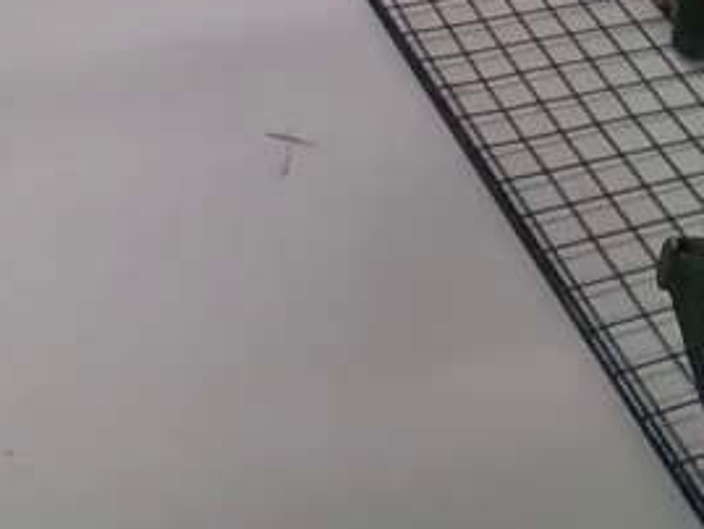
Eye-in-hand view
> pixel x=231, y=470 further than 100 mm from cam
yes
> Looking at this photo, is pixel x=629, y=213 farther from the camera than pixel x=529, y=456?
yes
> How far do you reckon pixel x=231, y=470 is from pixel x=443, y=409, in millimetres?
52 mm
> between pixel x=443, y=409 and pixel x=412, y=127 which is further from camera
pixel x=412, y=127
